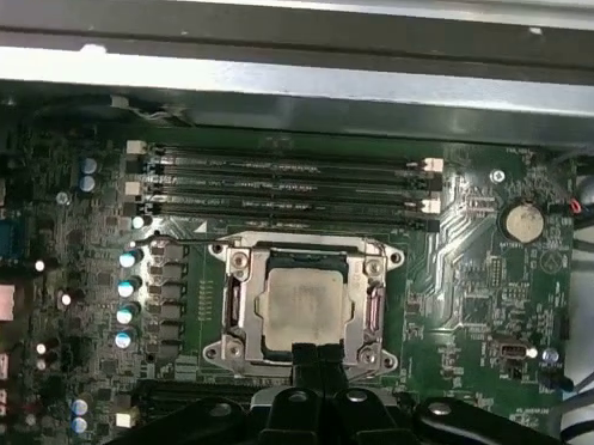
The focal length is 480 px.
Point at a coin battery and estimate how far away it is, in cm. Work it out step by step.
Location: (521, 220)
Endpoints: (505, 213), (543, 232)
Span in pixels = √((543 - 505)² + (232 - 213)²) = 42 px
Actual span ≈ 2.3 cm
Depth = focal length × actual span / span in pixels = 480 × 2.3 / 42 = 26.3 cm
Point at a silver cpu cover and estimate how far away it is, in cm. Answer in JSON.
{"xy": [234, 304], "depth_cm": 24.4}
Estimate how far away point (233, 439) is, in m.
0.107
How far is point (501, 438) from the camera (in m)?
0.096
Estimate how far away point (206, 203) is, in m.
0.248
